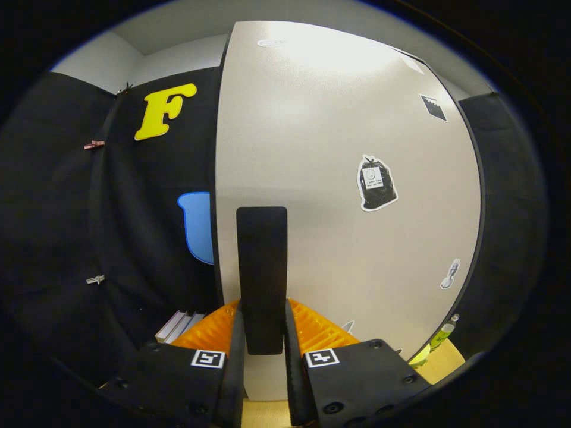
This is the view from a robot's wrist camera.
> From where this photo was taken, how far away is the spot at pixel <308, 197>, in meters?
Estimated at 0.170 m.
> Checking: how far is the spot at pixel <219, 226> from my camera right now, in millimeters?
182 mm from the camera.
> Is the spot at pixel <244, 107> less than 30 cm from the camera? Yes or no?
Yes
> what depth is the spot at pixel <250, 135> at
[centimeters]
16.8 cm from the camera.
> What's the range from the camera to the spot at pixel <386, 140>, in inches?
6.4 in from the camera.
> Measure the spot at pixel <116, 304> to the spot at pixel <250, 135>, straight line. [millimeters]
Roughly 903 mm in a straight line.
